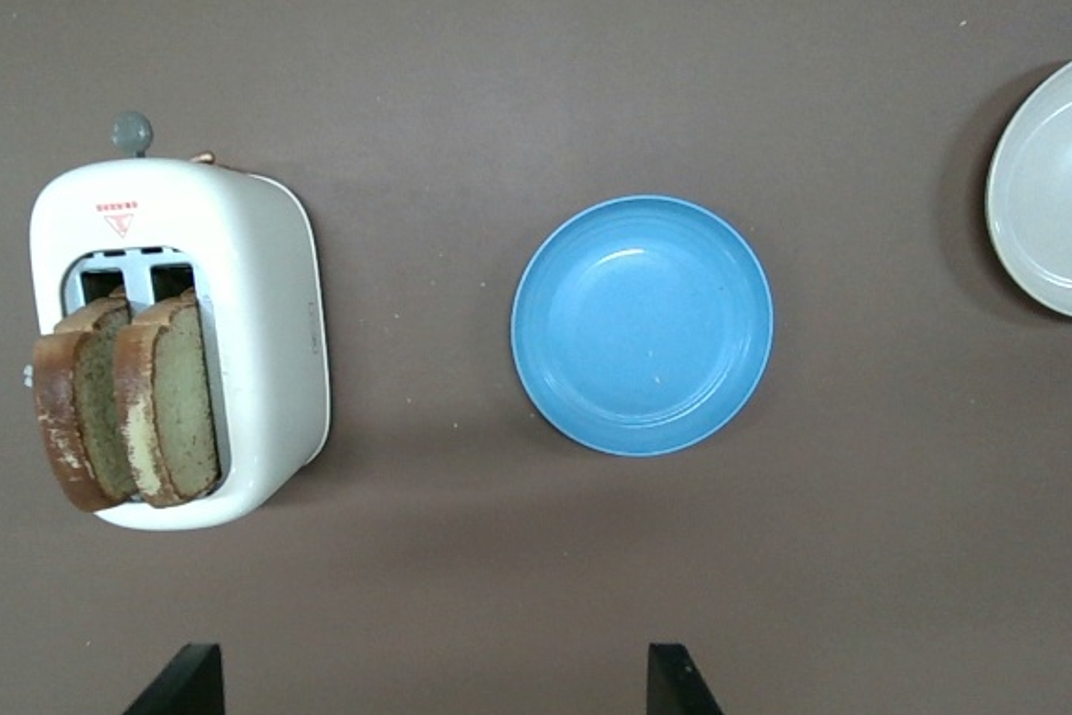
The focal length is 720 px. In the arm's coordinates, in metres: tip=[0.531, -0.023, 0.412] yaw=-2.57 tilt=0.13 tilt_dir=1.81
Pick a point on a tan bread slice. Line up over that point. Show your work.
Tan bread slice: pixel (162, 383)
Where the gripper would land: (491, 355)
Gap right in the image ≈ -0.159 m
Gap up in the image ≈ 0.025 m, ignoring height (the point only appears below the landing spot because of the viewpoint)
Image right, in the arm's axes = (cos(yaw), sin(yaw)) = (cos(-2.57), sin(-2.57)) = (-0.841, -0.541)
Image up, in the arm's axes = (-sin(yaw), cos(yaw)) = (0.541, -0.841)
Move = gap right × image right + gap up × image up = -0.159 × (-0.841, -0.541) + 0.025 × (0.541, -0.841) = (0.147, 0.065) m
Target = tip + move = (0.531, -0.023) + (0.147, 0.065) = (0.678, 0.042) m
Length of the move = √(0.147² + 0.065²) = 0.161 m
Lined up before the move (within 0.02 m)? 0.161 ≥ 0.02, so no
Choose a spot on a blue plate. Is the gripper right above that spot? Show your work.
Blue plate: pixel (645, 314)
Where the gripper would land: (491, 355)
Gap right in the image ≈ 0.121 m
Gap up in the image ≈ 0.031 m
Image right, in the arm's axes = (cos(yaw), sin(yaw)) = (cos(-2.57), sin(-2.57)) = (-0.841, -0.541)
Image up, in the arm's axes = (-sin(yaw), cos(yaw)) = (0.541, -0.841)
Move = gap right × image right + gap up × image up = 0.121 × (-0.841, -0.541) + 0.031 × (0.541, -0.841) = (-0.085, -0.092) m
Target = tip + move = (0.531, -0.023) + (-0.085, -0.092) = (0.446, -0.115) m
Length of the move = √((-0.085)² + (-0.092)²) = 0.125 m
Lined up (within 0.02 m)? 0.125 ≥ 0.02, so no
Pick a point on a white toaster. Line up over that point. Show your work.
White toaster: pixel (153, 229)
Where the gripper would land: (491, 355)
Gap right in the image ≈ -0.185 m
Gap up in the image ≈ 0.102 m
Image right, in the arm's axes = (cos(yaw), sin(yaw)) = (cos(-2.57), sin(-2.57)) = (-0.841, -0.541)
Image up, in the arm's axes = (-sin(yaw), cos(yaw)) = (0.541, -0.841)
Move = gap right × image right + gap up × image up = -0.185 × (-0.841, -0.541) + 0.102 × (0.541, -0.841) = (0.211, 0.014) m
Target = tip + move = (0.531, -0.023) + (0.211, 0.014) = (0.742, -0.009) m
Length of the move = √(0.211² + 0.014²) = 0.211 m
Lined up before the move (within 0.02 m)? 0.211 ≥ 0.02, so no
